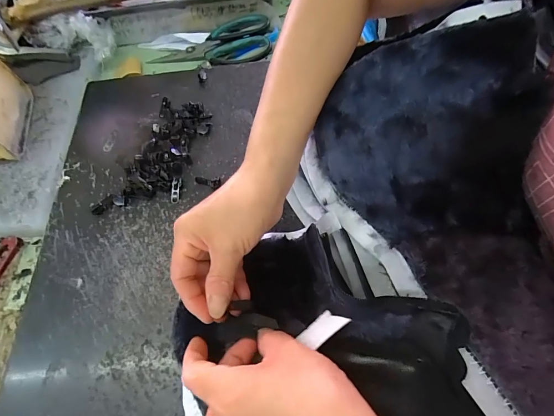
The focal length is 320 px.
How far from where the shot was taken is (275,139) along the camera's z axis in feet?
0.801

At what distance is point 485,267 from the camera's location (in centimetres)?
22.3

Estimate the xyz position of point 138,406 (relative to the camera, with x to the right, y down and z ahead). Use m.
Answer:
(-0.107, 0.154, 0.249)

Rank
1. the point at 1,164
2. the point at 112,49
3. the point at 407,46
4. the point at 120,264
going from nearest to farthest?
the point at 407,46, the point at 120,264, the point at 1,164, the point at 112,49

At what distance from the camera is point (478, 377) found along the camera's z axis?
0.204 metres

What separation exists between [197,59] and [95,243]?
0.297 m

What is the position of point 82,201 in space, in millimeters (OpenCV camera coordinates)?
(-204, -7, 333)

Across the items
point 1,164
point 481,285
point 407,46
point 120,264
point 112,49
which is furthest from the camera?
point 112,49

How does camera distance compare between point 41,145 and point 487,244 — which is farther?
point 41,145

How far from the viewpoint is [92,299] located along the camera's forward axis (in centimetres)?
28.7

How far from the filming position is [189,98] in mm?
389

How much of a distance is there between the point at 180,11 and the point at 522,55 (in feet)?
1.381

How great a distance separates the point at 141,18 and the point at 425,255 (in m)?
0.480

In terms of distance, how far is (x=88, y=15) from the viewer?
16.76 inches

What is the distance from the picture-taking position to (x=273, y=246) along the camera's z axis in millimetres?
281

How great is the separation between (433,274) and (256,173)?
0.141 m

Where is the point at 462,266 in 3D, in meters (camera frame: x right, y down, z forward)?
(0.126, 0.040, 0.223)

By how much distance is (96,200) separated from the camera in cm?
33.3

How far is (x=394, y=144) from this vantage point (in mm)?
266

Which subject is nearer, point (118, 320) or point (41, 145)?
point (118, 320)

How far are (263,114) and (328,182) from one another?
0.262 ft

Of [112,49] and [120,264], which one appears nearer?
[120,264]

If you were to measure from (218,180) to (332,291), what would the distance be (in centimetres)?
16.8
